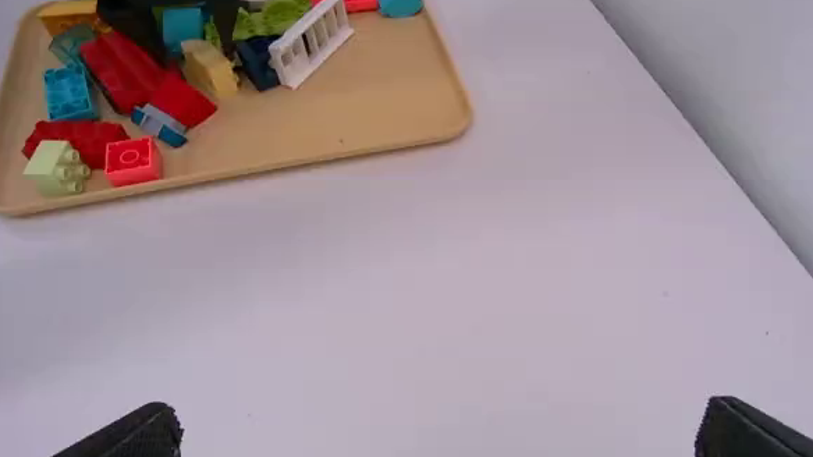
Input: Tell me how far into the scene the small bright-red studded brick at x=132, y=162 sits, measured from the camera. Answer in m.
Output: 0.393 m
Input: Left or right of the gripper: the pale-green brick at x=60, y=166?
Output: left
Input: How much lateral travel brings the tool tip in line with the small bright-red studded brick at x=132, y=162 in m?
Output: left 0.224 m
